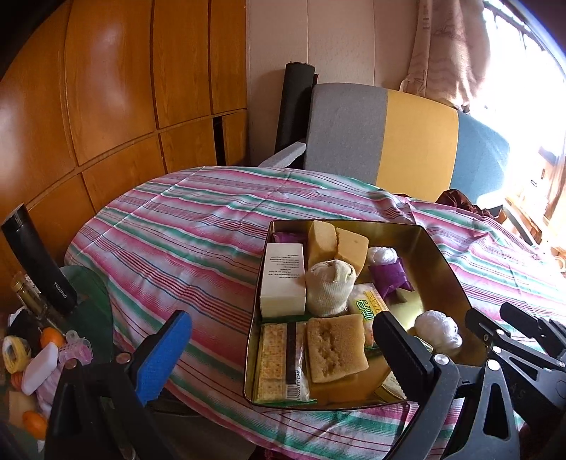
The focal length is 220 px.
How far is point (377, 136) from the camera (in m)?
0.851
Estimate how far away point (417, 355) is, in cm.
6.6
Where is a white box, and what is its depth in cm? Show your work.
Pixel: (283, 291)
Opposite edges: (261, 280), (304, 280)
Size in pixels = 304 - 261 = 43 px
True size ≈ 4.9 cm
Depth = focal length · true size / size in pixels = 220 · 4.9 / 43 = 25.1 cm
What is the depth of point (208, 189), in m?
0.574
